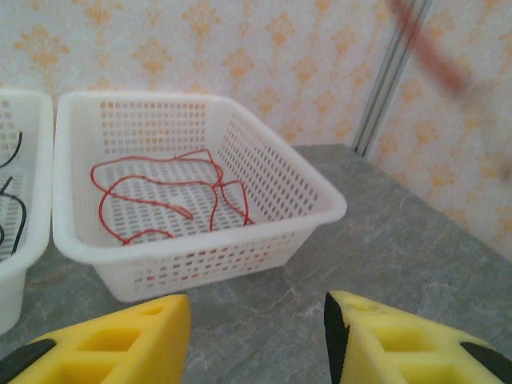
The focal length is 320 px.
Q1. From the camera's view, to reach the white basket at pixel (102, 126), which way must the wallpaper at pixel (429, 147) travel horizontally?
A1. left

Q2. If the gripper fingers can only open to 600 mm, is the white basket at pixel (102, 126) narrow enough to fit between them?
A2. yep

